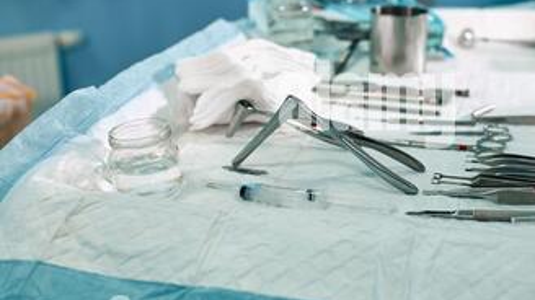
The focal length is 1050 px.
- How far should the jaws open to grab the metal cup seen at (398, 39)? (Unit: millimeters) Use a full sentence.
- The real-world width of the metal cup seen at (398, 39) is close to 79 millimeters.
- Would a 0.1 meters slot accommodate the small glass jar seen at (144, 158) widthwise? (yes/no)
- yes
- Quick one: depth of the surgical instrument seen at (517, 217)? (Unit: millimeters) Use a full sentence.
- The estimated depth of the surgical instrument seen at (517, 217) from the camera is 864 millimeters.
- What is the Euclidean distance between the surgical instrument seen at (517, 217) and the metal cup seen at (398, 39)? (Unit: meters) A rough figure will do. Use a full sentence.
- The surgical instrument seen at (517, 217) and the metal cup seen at (398, 39) sit about 0.41 meters from each other.
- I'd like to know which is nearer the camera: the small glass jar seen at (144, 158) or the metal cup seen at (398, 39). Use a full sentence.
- Looking at the small glass jar seen at (144, 158) and the metal cup seen at (398, 39), what sits nearer the lens is the small glass jar.
